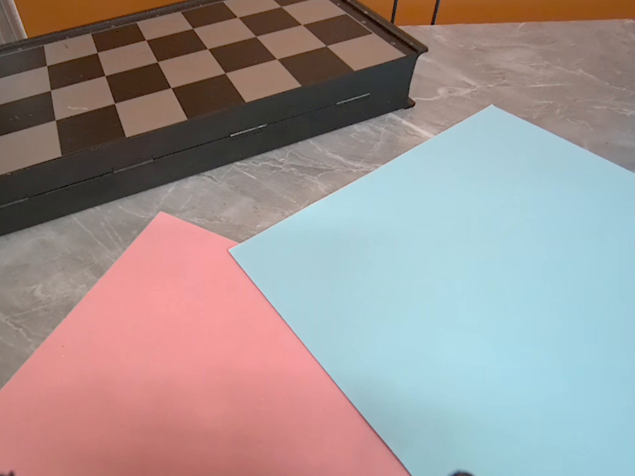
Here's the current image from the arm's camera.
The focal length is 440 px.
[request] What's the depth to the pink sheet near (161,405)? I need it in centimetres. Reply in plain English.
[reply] The depth of the pink sheet near (161,405) is 17.0 cm.
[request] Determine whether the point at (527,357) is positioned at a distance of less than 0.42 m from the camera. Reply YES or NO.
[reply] YES.
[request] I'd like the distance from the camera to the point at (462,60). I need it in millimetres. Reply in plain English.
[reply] The depth of the point at (462,60) is 367 mm.
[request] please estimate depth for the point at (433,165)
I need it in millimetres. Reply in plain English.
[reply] The distance from the camera to the point at (433,165) is 280 mm.
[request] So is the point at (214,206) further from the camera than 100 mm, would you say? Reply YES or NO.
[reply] YES.
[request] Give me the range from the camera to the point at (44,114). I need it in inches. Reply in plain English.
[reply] The distance from the camera to the point at (44,114) is 9.3 in.
